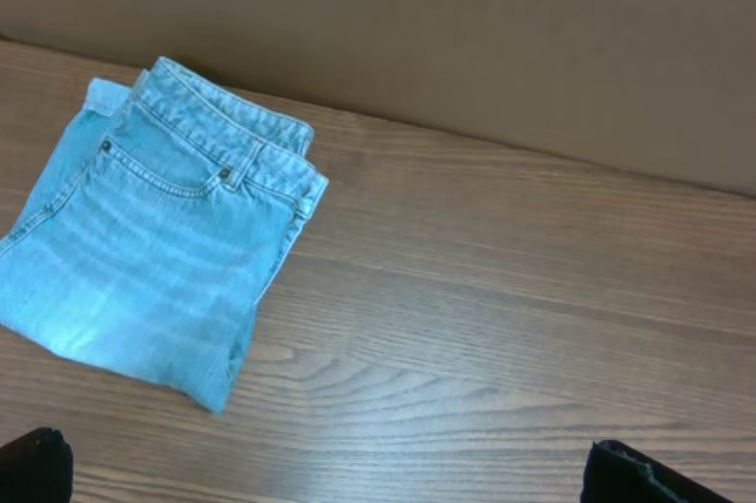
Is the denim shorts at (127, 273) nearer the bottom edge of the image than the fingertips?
no
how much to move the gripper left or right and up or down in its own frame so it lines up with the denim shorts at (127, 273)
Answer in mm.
171 mm left, then 130 mm down
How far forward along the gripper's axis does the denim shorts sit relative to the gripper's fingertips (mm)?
333 mm
